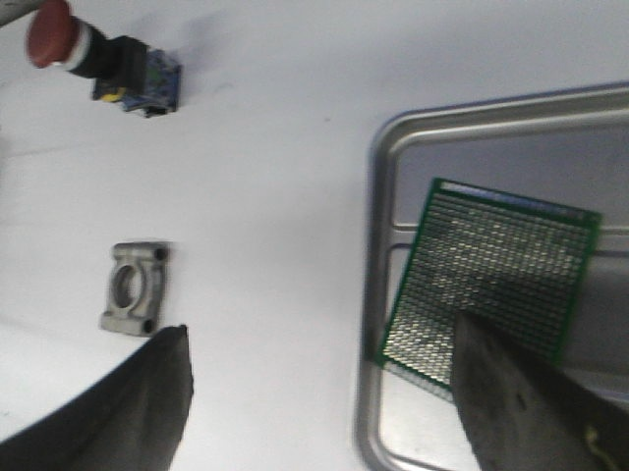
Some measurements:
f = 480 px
[request] Would a 5.3 centimeters advance of the TCP along its approach vector fall short of the silver-grey tray at 378,196?
[1] Yes [2] No
[reply] 1
[request] What's the fingertip-to-target distance if the target is the green perforated circuit board at 491,285?
[1] 4.5 centimeters [2] 17.2 centimeters [3] 2.3 centimeters [4] 8.8 centimeters
[reply] 4
[request] Shift the hand to face the silver-grey tray at 378,196: how much over and up or down?
[1] right 2.5 centimeters, up 0.9 centimeters [2] left 2.5 centimeters, up 0.9 centimeters
[reply] 1
